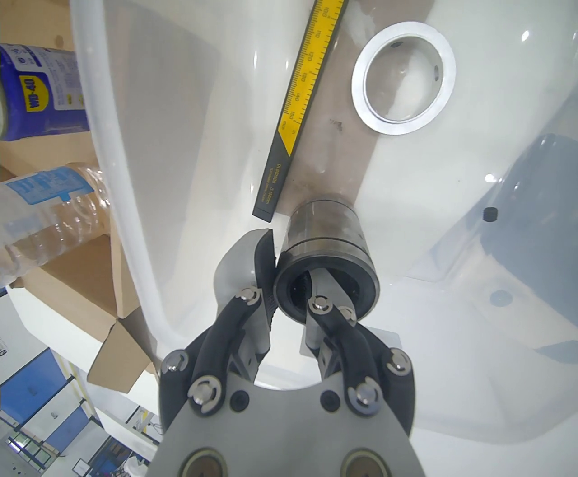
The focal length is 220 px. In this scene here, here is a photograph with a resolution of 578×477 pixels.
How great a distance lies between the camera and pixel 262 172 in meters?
0.16

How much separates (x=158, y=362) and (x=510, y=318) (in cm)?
46.4

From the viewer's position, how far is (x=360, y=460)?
46mm

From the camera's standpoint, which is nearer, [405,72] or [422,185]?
[405,72]

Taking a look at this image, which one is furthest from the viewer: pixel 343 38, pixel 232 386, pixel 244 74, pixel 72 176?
pixel 72 176

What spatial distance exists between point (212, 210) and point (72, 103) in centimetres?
10.4

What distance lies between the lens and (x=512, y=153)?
0.11 meters

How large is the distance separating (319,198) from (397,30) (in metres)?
0.09

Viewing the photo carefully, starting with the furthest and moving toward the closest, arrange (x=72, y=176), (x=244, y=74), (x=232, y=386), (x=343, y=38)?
1. (x=72, y=176)
2. (x=244, y=74)
3. (x=343, y=38)
4. (x=232, y=386)

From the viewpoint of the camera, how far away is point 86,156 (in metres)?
0.19

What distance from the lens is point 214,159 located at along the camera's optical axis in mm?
162

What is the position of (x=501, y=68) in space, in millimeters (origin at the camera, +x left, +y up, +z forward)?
(-112, 92, 97)

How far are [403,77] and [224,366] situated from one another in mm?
160

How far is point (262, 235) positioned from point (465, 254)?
0.14 meters

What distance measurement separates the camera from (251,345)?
9.1 centimetres

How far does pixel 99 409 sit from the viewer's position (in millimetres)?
1539

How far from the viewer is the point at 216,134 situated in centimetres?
15.2

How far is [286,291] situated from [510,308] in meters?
0.18

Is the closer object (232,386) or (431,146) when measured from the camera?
(232,386)

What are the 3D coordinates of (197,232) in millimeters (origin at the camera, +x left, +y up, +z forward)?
(81, 14, 200)

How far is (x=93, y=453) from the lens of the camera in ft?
10.48

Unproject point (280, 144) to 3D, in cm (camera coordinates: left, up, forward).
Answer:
(0.3, 6.7, 13.8)

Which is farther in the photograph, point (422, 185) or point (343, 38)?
point (422, 185)
